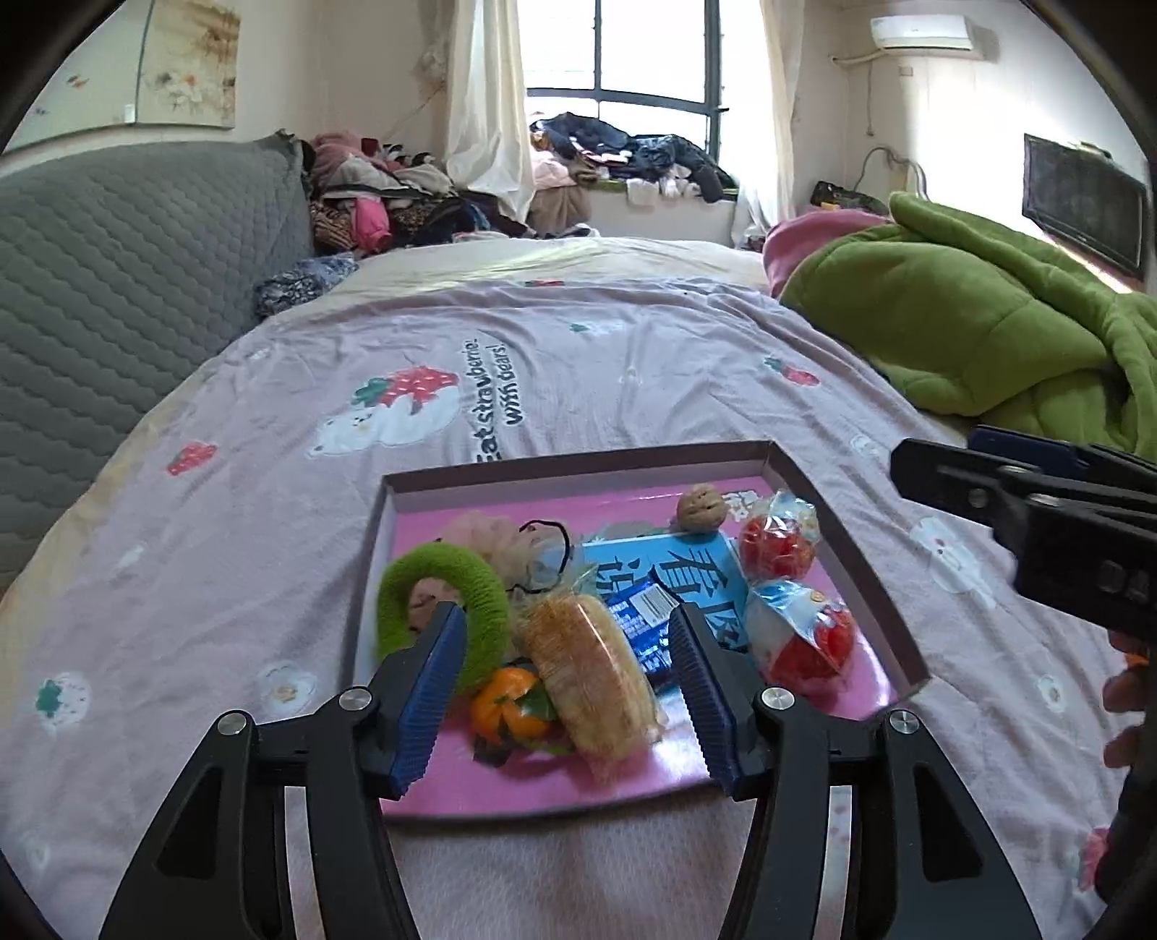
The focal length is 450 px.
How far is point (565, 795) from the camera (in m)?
0.170
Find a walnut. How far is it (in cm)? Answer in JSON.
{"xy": [701, 510], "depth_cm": 28.2}
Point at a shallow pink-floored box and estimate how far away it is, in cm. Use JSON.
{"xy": [616, 494], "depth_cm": 32.4}
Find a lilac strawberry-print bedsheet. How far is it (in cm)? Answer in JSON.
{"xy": [207, 599], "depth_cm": 23.2}
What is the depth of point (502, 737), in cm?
17.2
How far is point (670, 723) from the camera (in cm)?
19.6
